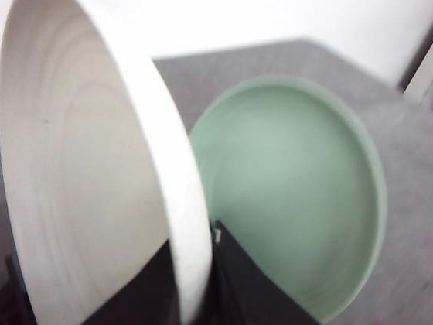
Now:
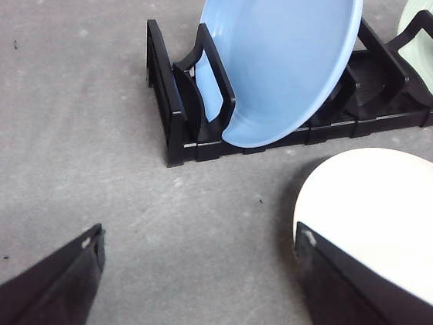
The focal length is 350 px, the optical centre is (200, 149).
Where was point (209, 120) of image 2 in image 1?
out of view
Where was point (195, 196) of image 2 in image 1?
out of view
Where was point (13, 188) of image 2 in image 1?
out of view
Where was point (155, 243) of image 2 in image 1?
out of view
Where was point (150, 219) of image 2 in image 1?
out of view
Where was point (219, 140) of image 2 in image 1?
out of view
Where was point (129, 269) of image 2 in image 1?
out of view
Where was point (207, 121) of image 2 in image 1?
out of view
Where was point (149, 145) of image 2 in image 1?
out of view
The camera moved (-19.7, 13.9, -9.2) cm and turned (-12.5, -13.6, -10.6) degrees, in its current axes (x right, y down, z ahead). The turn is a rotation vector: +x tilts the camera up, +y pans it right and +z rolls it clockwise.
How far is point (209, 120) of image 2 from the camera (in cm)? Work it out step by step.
Match in image 1: out of view, so can't triangulate
Estimated depth ~ 35.3 cm
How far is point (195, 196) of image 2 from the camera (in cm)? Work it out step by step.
Match in image 1: out of view, so can't triangulate
Estimated depth ~ 33.0 cm
